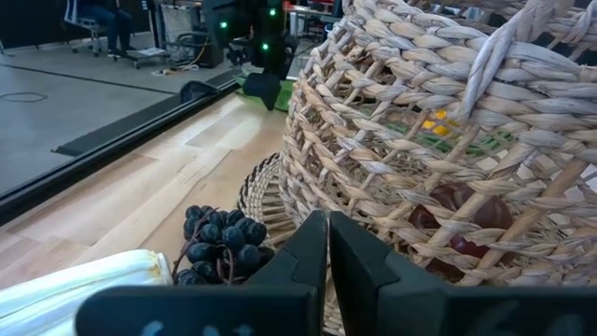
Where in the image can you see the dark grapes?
[219, 245]

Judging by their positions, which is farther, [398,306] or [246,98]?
[246,98]

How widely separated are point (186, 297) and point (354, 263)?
0.047 meters

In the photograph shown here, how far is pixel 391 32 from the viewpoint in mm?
153

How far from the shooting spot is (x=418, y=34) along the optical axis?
0.463ft

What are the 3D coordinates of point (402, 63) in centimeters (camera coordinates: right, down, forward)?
(4.9, -5.1, 14.4)

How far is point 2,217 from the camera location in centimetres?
26.8

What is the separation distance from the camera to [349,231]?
0.278 feet

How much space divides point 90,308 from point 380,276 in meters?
0.049

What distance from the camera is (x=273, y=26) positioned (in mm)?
491

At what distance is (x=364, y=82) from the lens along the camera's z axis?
0.523 feet

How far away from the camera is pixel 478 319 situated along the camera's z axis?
1.39 inches

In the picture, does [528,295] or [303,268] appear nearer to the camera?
[528,295]

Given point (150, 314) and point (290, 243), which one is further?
point (290, 243)

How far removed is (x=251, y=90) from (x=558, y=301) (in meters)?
0.543

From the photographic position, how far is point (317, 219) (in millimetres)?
96

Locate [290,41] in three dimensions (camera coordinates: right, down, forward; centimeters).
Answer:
(-1.9, -23.1, 53.8)

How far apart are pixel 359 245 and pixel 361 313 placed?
1.5 cm
